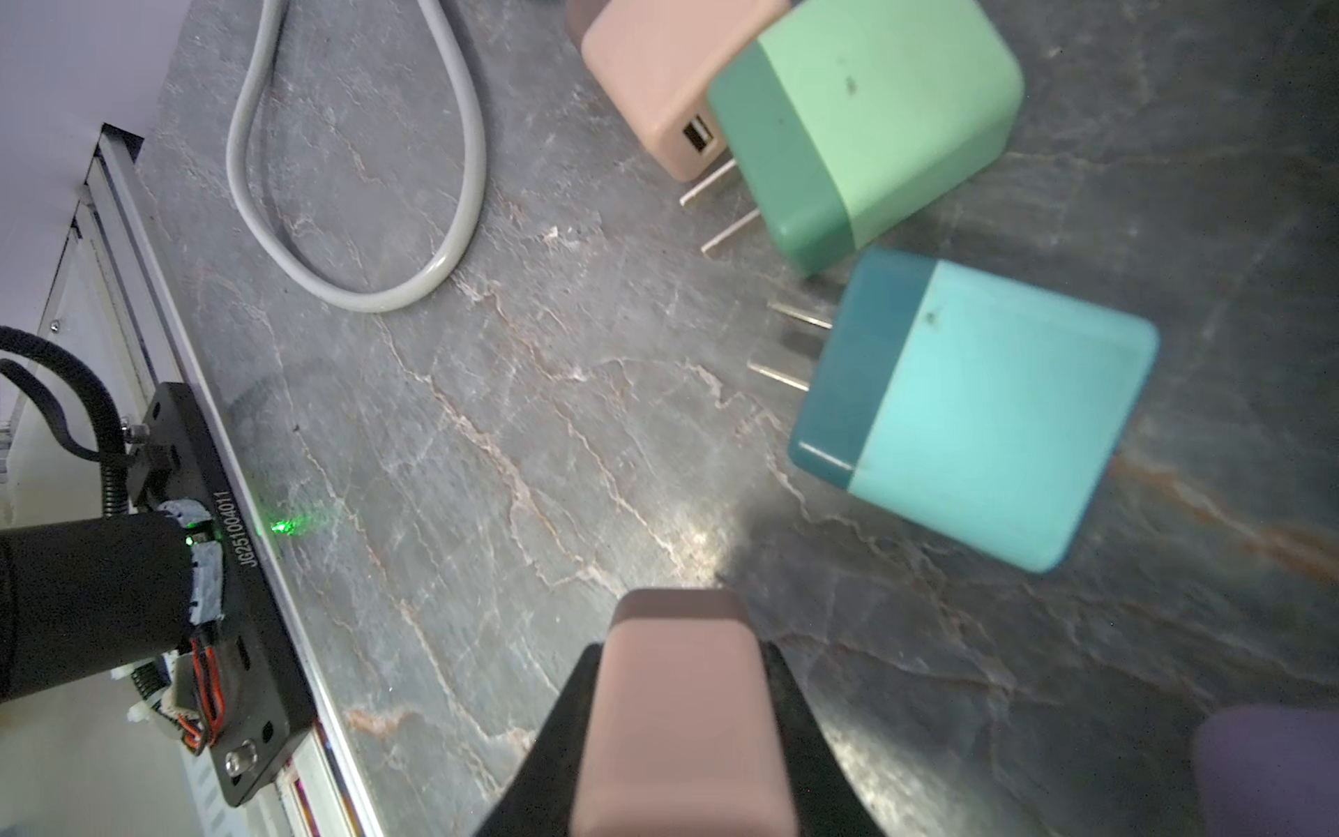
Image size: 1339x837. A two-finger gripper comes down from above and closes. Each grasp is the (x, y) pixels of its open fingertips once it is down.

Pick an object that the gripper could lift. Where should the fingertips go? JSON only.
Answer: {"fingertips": [[787, 347], [1153, 483]]}

